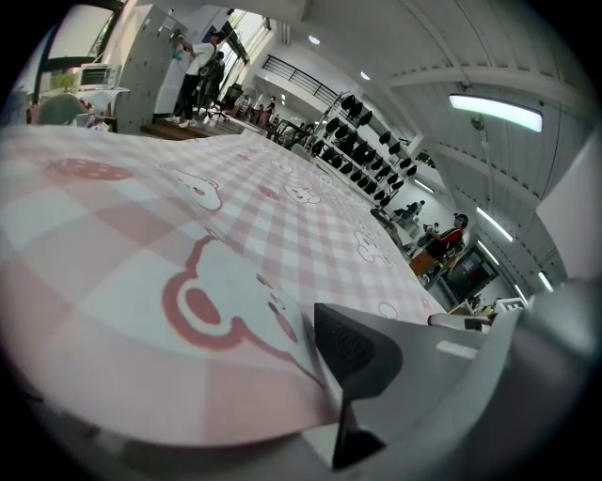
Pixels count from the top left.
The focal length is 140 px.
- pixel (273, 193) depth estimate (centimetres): 24.2
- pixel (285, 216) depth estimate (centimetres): 21.1
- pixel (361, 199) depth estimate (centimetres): 68.4
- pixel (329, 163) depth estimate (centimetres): 215.0
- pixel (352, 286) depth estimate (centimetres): 17.9
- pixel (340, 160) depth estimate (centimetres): 209.7
